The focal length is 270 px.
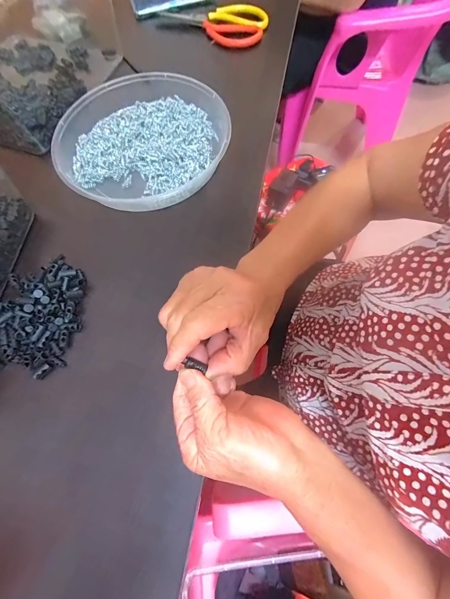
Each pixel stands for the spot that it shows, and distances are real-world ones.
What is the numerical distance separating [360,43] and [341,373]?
3.188ft

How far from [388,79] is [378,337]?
3.925 ft

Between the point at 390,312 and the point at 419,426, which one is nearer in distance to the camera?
the point at 419,426

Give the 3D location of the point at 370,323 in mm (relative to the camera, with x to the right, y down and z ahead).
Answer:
(130, 22, 242)

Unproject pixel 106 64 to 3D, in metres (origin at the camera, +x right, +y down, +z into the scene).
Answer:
(-0.214, -0.425, 0.490)

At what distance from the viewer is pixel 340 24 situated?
2.437 ft

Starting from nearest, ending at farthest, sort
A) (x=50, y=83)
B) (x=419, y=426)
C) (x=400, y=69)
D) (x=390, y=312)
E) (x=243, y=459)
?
(x=243, y=459), (x=419, y=426), (x=390, y=312), (x=50, y=83), (x=400, y=69)

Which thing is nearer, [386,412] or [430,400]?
[430,400]

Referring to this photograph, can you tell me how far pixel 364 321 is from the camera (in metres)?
0.249

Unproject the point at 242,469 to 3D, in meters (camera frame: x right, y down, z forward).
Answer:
(0.012, 0.110, 0.175)

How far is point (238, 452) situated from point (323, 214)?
0.227 m

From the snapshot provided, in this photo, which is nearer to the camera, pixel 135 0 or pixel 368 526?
pixel 368 526

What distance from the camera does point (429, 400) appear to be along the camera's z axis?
19.0 cm

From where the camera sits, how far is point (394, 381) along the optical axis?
0.214 m

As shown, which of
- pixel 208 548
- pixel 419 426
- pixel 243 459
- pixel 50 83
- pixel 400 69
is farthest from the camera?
pixel 400 69

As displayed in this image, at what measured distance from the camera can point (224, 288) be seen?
0.191 metres

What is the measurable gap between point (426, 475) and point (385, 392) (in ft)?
0.188

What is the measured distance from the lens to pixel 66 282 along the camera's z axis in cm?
31.3

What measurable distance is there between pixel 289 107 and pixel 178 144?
77.8 cm

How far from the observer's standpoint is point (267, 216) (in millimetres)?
723

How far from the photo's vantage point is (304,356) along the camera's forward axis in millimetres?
343

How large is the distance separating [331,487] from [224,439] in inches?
3.37

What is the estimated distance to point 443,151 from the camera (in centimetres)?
20.9
